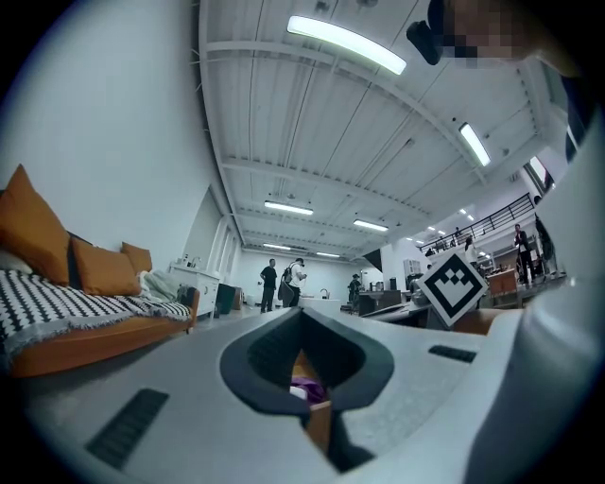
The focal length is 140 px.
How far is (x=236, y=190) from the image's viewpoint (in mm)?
3333

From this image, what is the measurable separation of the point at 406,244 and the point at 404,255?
0.503 m

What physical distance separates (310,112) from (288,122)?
1.182ft

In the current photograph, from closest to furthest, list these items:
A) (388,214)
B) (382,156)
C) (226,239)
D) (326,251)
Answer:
(382,156)
(388,214)
(226,239)
(326,251)

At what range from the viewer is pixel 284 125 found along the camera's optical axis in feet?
6.027

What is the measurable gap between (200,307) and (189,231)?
47.77 inches

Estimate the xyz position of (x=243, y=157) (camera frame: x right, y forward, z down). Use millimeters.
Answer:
(-1091, 2410, -1557)

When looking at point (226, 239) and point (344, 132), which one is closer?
point (344, 132)

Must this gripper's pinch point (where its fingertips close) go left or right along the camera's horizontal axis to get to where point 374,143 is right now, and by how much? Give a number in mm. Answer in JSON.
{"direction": "right", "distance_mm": 1220}

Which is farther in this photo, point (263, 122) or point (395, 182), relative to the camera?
point (395, 182)

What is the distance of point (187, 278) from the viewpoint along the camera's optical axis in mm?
1572

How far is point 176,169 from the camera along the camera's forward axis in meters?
1.358

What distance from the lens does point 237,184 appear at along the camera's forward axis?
10.281 ft

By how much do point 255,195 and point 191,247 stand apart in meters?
1.953

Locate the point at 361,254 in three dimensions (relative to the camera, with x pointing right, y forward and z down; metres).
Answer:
(2.220, 4.942, 0.588)

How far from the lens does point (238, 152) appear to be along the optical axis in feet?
7.554

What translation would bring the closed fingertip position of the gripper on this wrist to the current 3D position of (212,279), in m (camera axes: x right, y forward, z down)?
(-1.468, 1.987, 0.621)

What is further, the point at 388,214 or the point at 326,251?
the point at 326,251

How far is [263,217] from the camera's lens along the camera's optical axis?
4.193 m

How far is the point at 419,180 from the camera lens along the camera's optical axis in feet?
8.021

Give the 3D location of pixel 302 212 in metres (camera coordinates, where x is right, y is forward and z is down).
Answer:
(0.058, 3.417, -0.643)

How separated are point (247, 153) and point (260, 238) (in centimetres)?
312.8

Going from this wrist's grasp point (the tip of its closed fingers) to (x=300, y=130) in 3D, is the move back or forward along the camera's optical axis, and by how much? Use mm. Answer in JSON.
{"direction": "forward", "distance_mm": 1805}

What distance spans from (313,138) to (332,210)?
216.2cm

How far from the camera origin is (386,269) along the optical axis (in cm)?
461.8

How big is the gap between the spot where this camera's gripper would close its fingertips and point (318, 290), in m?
5.080

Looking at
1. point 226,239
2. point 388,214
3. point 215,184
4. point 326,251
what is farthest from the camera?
point 326,251
